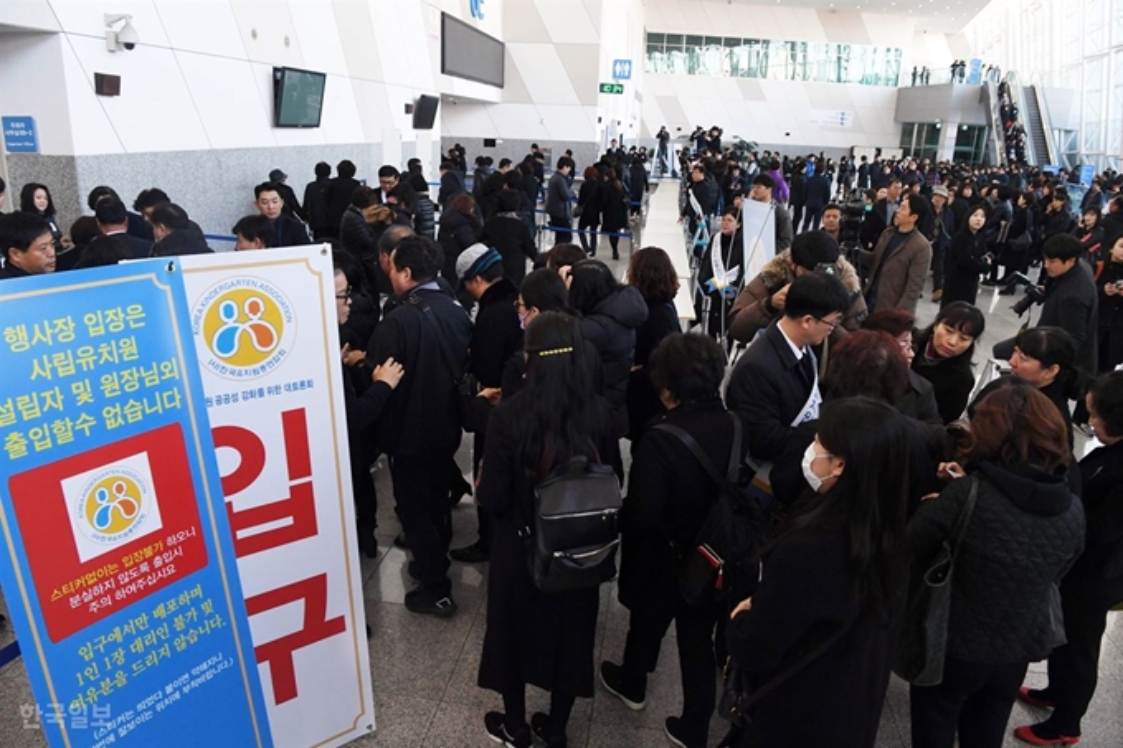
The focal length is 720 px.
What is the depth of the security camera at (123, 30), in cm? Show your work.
Opposite edges: (121, 13), (121, 51)
Actual size ≈ 29.2 cm
Size in the image = 51 - 13 = 38 px
Distance from the camera = focal length * actual size / size in the image = 720 * 29.2 / 38 = 553.3 cm
